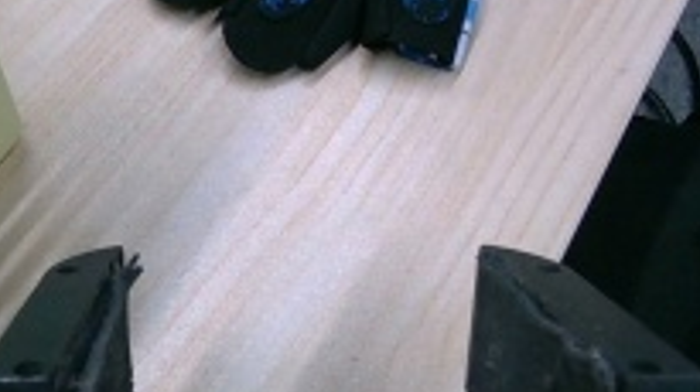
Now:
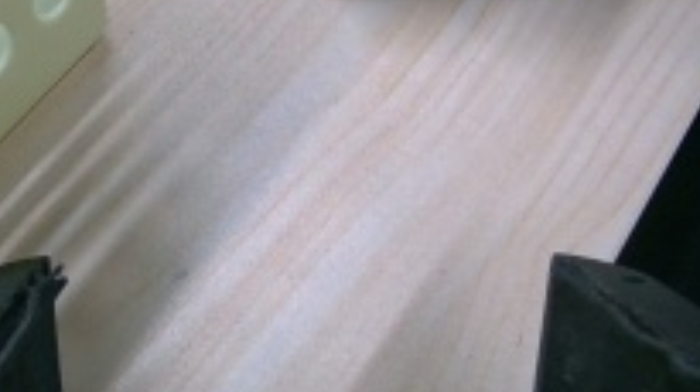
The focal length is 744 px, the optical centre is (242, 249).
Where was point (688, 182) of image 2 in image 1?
[636, 218]
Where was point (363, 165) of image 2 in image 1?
[275, 254]
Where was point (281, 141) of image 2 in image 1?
[194, 235]
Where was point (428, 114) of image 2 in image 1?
[338, 197]
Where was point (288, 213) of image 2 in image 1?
[201, 308]
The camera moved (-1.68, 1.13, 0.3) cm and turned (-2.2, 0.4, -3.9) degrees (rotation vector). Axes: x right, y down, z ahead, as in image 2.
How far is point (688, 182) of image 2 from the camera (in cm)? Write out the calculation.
Match in image 1: (636, 218)
Lens distortion: small
Without the rotation = (636, 218) rotated by (2.2, -0.4, 3.9) degrees = (632, 216)
Parallax in x = 632 - 688 = -56 px
Pixels from centre = 632 - 242 = 390 px
Depth = (focal length · move right - pixels from centre · move ahead) / parallax = (744 · (-1.68) - 390 · 0.3) / (-56) = (-1249.92 - 117) / (-56) = -1366.92 / (-56) = 24.4 cm
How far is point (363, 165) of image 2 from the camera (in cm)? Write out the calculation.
Match in image 1: (275, 254)
Lens distortion: small
Without the rotation = (275, 254) rotated by (2.2, -0.4, 3.9) degrees = (270, 228)
Parallax in x = 270 - 363 = -93 px
Pixels from centre = 270 - 242 = 28 px
Depth = (focal length · move right - pixels from centre · move ahead) / parallax = (744 · (-1.68) - 28 · 0.3) / (-93) = (-1249.92 - 8.4) / (-93) = -1258.32 / (-93) = 13.5 cm
